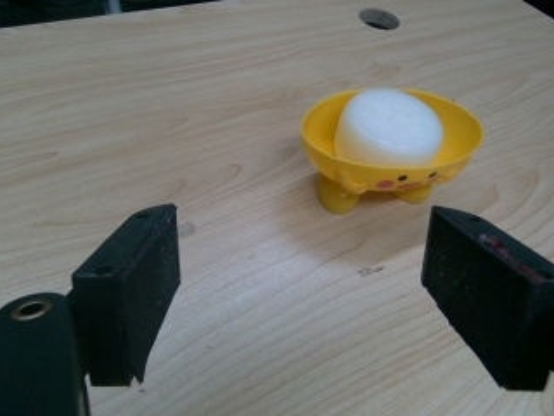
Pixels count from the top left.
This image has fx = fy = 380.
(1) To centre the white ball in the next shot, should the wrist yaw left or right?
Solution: Right.
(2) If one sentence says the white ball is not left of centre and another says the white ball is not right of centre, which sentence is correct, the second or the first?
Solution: The first.
